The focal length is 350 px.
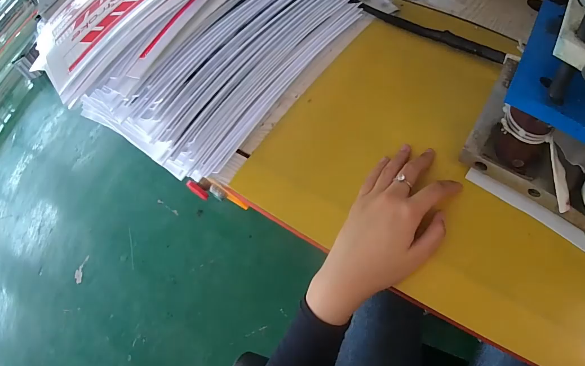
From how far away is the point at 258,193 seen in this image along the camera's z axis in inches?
14.61

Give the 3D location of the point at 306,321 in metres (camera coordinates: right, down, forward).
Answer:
(0.011, 0.133, 0.316)

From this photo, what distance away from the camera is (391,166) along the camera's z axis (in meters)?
0.33

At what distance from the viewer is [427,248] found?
281 mm

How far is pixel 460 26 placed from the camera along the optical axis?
16.23 inches

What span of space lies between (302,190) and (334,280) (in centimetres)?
11.1

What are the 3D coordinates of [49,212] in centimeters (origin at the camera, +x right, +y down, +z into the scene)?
(-143.1, 12.4, 164.2)

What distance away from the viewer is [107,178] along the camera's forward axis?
160.7cm

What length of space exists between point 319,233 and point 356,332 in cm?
23.4

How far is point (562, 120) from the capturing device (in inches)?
7.21

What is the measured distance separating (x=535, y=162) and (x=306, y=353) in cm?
29.2

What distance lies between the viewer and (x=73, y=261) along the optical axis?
56.19 inches

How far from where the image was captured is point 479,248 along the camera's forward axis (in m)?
0.28

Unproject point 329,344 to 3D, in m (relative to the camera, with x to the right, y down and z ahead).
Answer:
(0.034, 0.162, 0.320)

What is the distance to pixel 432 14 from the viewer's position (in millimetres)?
443
